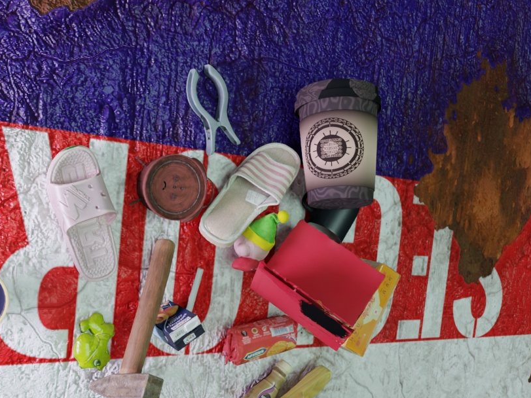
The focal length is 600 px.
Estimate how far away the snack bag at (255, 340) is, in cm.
123.3
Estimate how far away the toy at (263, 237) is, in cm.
118.5
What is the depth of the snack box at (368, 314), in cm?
129.9
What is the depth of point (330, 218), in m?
1.244
